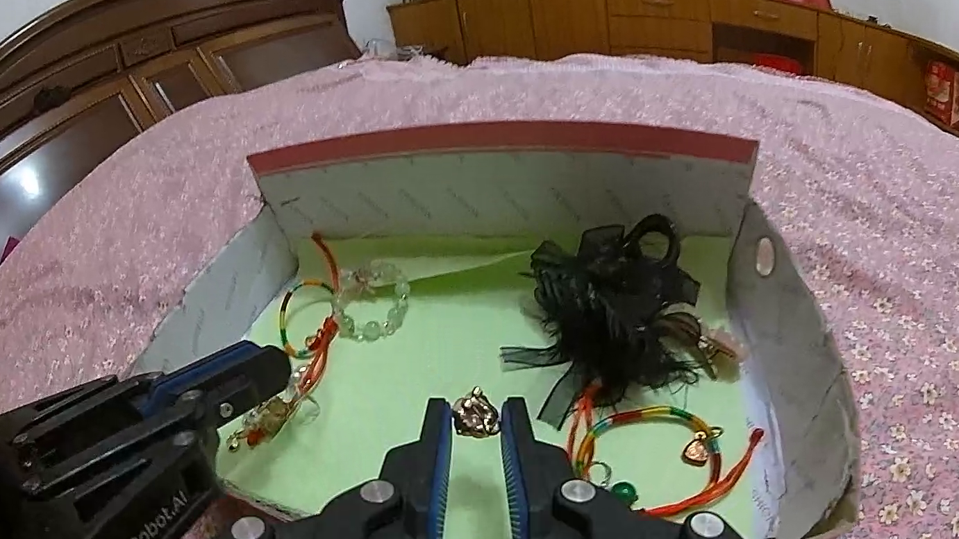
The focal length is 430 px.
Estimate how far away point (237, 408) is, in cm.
12.4
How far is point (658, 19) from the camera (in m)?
1.54
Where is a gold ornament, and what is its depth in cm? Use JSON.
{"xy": [476, 417], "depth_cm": 12.4}
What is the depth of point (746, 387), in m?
0.15
